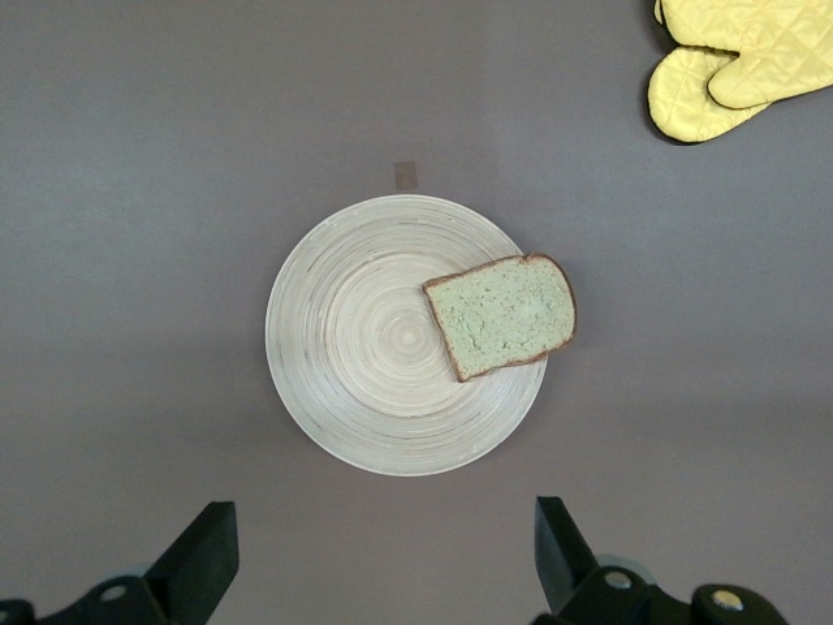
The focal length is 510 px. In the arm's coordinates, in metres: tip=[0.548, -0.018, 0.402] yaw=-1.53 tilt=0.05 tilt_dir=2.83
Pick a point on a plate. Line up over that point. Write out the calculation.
Plate: at (359, 367)
Where the gripper would land: (417, 326)
Gap right in the picture ≈ -0.066 m
Gap up in the picture ≈ -0.043 m
Picture right, in the arm's axes = (cos(yaw), sin(yaw)) = (cos(-1.53), sin(-1.53)) = (0.041, -0.999)
Picture up, in the arm's axes = (-sin(yaw), cos(yaw)) = (0.999, 0.041)
Move = gap right × picture right + gap up × picture up = -0.066 × (0.041, -0.999) + (-0.043) × (0.999, 0.041) = (-0.046, 0.064) m
Goal = tip + move = (0.548, -0.018) + (-0.046, 0.064) = (0.502, 0.046) m
Length of the move = √((-0.046)² + 0.064²) = 0.079 m
Already lined up (within 0.02 m)? 0.079 ≥ 0.02, so no
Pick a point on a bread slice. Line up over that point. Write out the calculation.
Bread slice: at (504, 311)
Where the gripper would land: (417, 326)
Gap right in the picture ≈ 0.090 m
Gap up in the picture ≈ 0.020 m
Picture right, in the arm's axes = (cos(yaw), sin(yaw)) = (cos(-1.53), sin(-1.53)) = (0.041, -0.999)
Picture up, in the arm's axes = (-sin(yaw), cos(yaw)) = (0.999, 0.041)
Move = gap right × picture right + gap up × picture up = 0.090 × (0.041, -0.999) + 0.020 × (0.999, 0.041) = (0.024, -0.089) m
Goal = tip + move = (0.548, -0.018) + (0.024, -0.089) = (0.572, -0.107) m
Length of the move = √(0.024² + (-0.089)²) = 0.092 m
Already lined up (within 0.02 m)? 0.092 ≥ 0.02, so no
